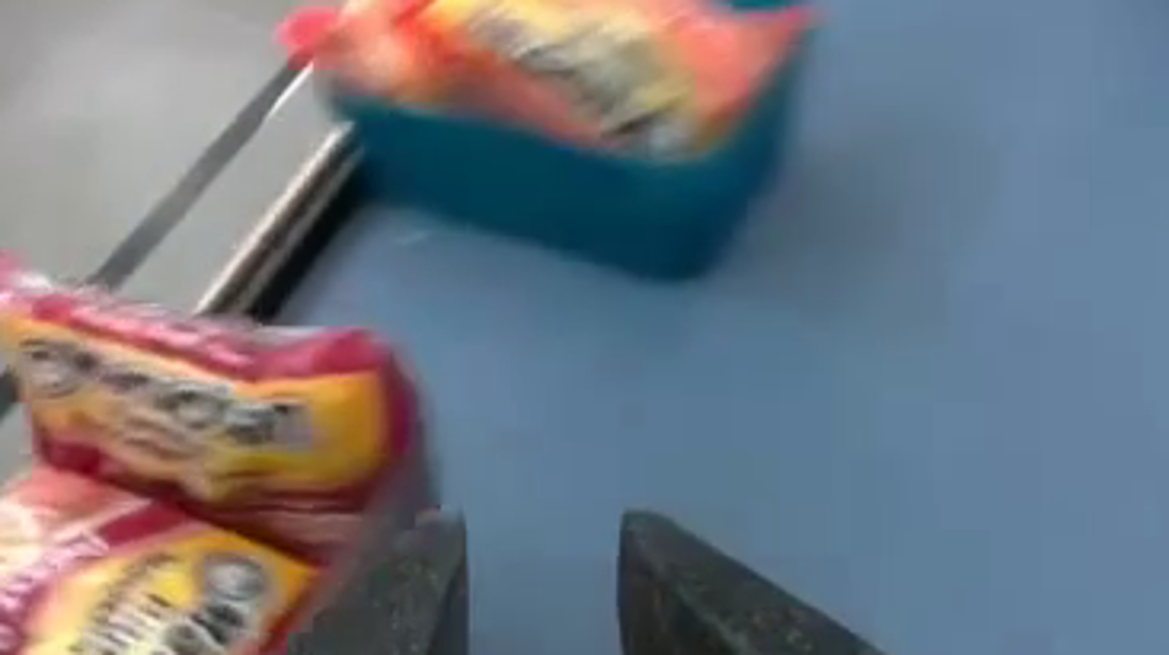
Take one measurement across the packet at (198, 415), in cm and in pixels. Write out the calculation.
Physical size ≈ 12.0 cm
Edge pixels: (13, 376), (407, 460)
Apparent size = √((407 − 13)² + (460 − 376)²) = 403 px
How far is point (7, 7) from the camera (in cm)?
267.6
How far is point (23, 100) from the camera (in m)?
2.34
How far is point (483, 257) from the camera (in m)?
0.45
